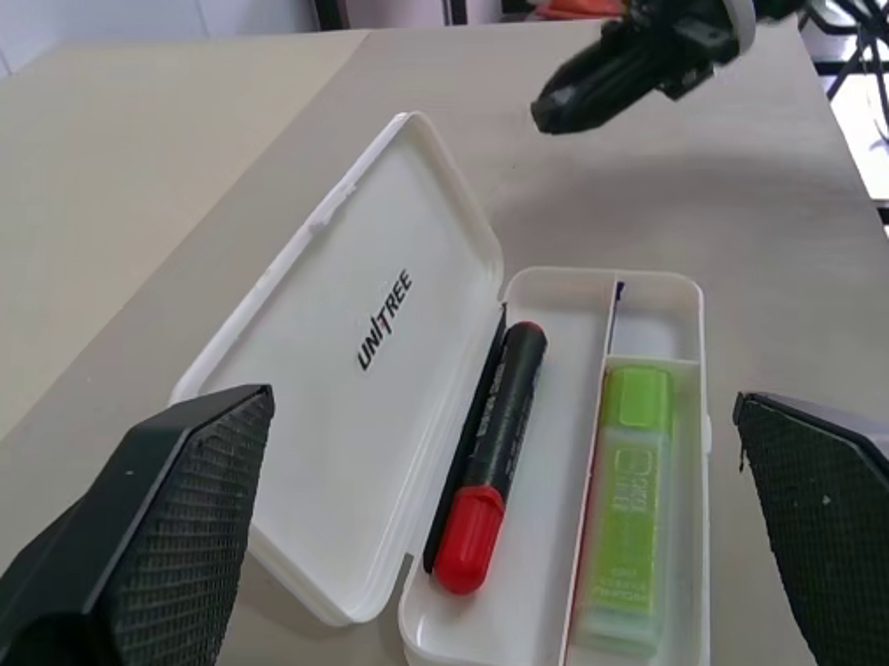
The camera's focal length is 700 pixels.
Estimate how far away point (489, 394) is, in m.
0.28
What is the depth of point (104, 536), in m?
0.06
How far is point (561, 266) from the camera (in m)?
0.36
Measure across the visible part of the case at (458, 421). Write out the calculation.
Physical size ≈ 15.9 cm
Edges: (250, 293), (706, 574)
Size in pixels = sqrt((706 - 250)^2 + (574 - 293)^2) = 536 px
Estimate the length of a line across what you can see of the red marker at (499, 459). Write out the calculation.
Physical size ≈ 1.6 cm
Edges: (471, 451), (515, 464)
Size in pixels = sqrt((515 - 471)^2 + (464 - 451)^2) = 46 px
